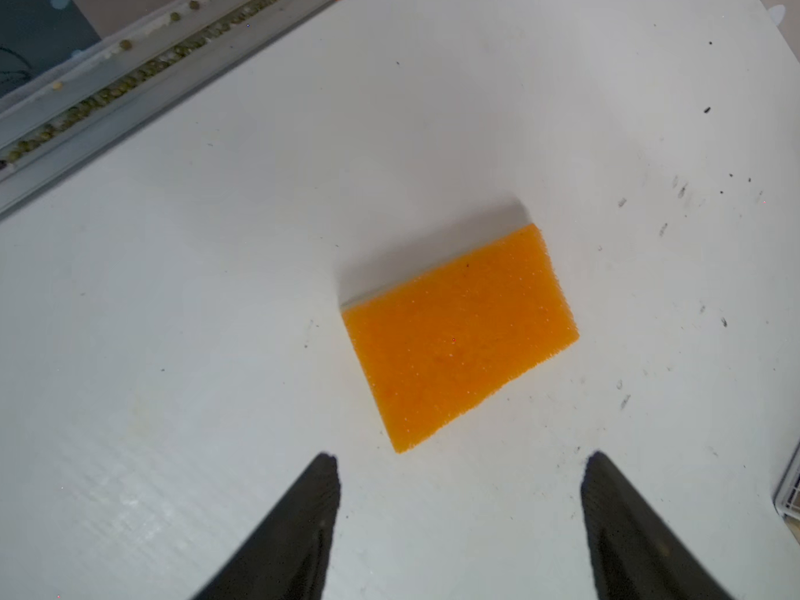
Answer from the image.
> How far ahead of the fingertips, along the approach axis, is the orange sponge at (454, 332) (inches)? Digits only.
3.8
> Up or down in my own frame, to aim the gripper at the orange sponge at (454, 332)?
down
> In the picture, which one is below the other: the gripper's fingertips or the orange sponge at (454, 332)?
the gripper's fingertips
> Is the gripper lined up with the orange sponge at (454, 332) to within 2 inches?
yes
